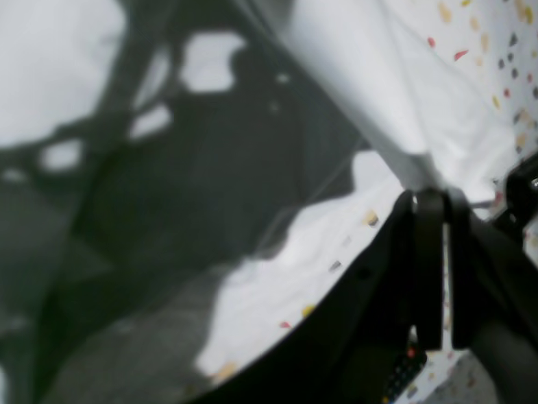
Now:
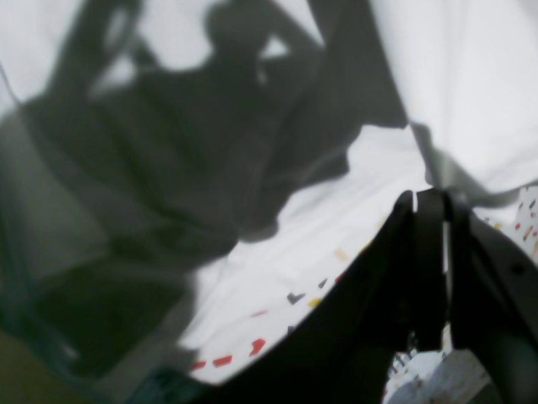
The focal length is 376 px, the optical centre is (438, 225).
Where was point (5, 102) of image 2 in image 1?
out of view
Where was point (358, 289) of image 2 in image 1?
on the gripper
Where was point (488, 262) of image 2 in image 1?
on the gripper
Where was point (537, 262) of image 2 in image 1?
hidden
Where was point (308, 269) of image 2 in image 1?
out of view
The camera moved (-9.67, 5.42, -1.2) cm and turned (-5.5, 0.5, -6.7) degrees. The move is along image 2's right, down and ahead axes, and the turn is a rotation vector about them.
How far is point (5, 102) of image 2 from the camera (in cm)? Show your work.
Same point in image 1: out of view, so can't triangulate
Estimated depth ≈ 11.2 cm
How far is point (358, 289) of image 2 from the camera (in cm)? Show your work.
Same point in image 1: it moves with the camera, so can't triangulate
Estimated depth ≈ 7.6 cm
